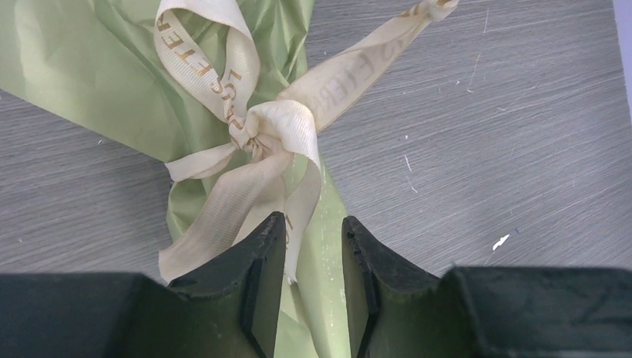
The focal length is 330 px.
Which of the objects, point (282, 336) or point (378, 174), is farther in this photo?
point (378, 174)

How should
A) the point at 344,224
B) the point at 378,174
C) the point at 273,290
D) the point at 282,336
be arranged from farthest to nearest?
1. the point at 378,174
2. the point at 282,336
3. the point at 344,224
4. the point at 273,290

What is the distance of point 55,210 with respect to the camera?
215 mm

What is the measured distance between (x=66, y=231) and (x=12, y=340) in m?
0.233

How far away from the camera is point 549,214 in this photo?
1.289ft

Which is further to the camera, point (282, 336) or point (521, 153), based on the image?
point (521, 153)

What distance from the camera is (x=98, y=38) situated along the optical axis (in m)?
0.153

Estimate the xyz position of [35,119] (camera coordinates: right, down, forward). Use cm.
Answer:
(-18.0, -3.8, 21.2)

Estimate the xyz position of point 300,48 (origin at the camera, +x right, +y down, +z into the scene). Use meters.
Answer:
(-0.011, -0.095, 0.243)

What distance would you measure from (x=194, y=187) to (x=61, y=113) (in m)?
0.072

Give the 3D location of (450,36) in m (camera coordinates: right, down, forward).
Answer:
(0.137, -0.145, 0.338)

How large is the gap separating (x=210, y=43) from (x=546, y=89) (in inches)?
15.72

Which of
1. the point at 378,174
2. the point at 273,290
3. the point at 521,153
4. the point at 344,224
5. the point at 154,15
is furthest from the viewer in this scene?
the point at 521,153

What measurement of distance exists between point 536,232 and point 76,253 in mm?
449

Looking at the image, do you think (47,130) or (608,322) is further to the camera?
(47,130)

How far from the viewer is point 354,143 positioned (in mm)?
297

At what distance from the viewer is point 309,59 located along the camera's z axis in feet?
0.924

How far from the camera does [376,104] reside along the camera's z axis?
306 millimetres

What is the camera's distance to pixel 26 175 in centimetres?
21.0

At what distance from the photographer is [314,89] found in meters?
0.124

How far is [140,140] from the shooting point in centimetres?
17.2

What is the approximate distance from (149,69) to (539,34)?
42.6cm

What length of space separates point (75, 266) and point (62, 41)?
14.8cm
